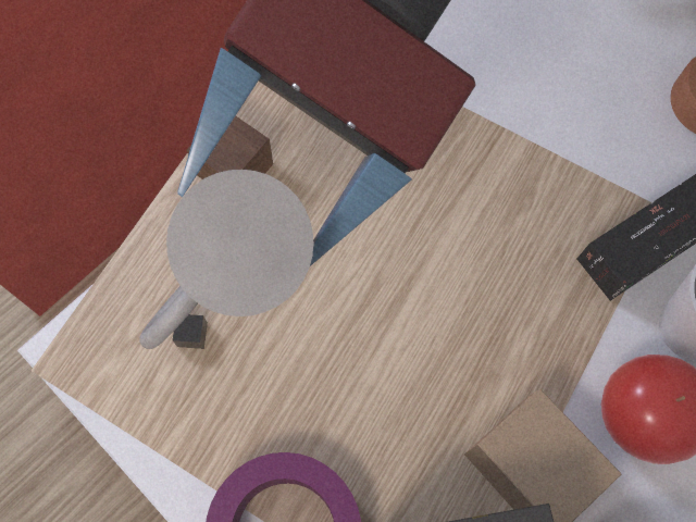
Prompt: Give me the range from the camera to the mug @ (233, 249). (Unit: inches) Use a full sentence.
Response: The distance between the lens and the mug @ (233, 249) is 15 inches.

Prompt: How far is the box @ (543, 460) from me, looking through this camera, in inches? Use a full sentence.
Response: The estimated depth of the box @ (543, 460) from the camera is 24 inches.

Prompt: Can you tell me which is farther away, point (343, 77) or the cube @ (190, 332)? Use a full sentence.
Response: Of the two, point (343, 77) and the cube @ (190, 332), the farther is the cube @ (190, 332).

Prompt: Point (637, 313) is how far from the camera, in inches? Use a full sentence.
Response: The distance between the camera and point (637, 313) comes out to 28 inches.

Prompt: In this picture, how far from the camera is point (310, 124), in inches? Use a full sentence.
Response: The camera depth at point (310, 124) is 30 inches.

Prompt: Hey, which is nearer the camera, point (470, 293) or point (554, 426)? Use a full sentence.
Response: Measured from the camera, the closer of point (470, 293) and point (554, 426) is point (554, 426).

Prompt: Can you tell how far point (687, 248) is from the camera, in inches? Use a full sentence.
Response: From the lens, point (687, 248) is about 29 inches away.

